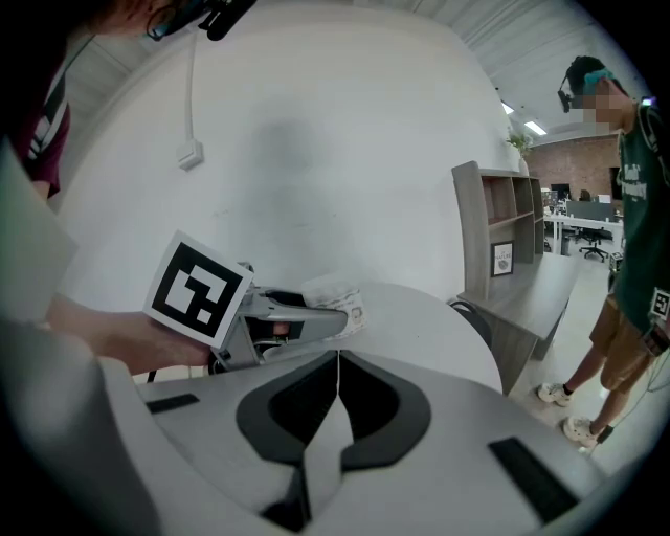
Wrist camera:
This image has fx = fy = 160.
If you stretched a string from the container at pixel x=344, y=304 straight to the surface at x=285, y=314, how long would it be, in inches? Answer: 3.1
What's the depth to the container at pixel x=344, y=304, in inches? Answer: 7.5
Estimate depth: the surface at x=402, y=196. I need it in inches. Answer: 21.4
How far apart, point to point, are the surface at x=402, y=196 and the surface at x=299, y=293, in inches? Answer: 21.3
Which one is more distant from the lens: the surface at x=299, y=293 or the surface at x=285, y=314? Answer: surface at x=299, y=293
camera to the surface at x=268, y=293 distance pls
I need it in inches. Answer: 7.4
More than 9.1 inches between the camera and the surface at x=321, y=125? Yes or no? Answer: Yes.
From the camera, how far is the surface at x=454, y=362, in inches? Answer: 4.8
